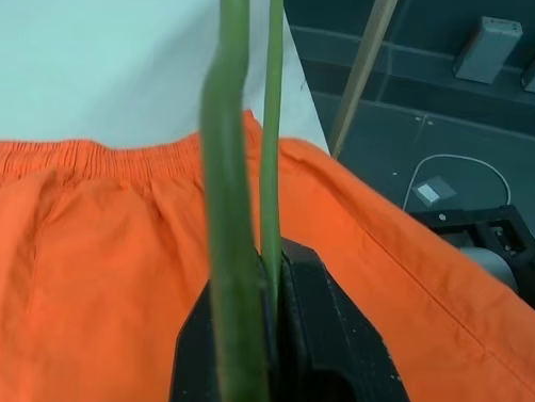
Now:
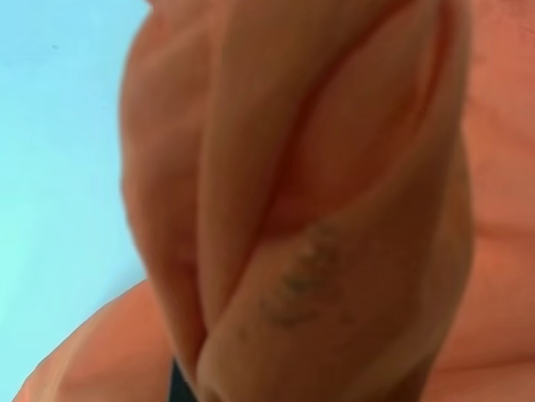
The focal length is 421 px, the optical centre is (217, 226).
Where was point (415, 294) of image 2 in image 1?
on the gripper
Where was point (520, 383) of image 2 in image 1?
out of view
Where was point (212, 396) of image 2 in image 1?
moved
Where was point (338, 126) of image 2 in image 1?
out of view
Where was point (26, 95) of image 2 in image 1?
out of view
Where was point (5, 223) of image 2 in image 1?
out of view
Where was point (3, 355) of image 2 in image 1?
out of view
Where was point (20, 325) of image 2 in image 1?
out of view
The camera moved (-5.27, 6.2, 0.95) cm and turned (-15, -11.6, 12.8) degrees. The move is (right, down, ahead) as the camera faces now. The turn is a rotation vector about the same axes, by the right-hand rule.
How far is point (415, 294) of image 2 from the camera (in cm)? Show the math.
Match in image 1: it moves with the camera, so can't triangulate
Depth by eye: about 8.0 cm
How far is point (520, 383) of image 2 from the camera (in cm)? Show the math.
Match in image 1: out of view, so can't triangulate
Depth by eye: about 14.0 cm
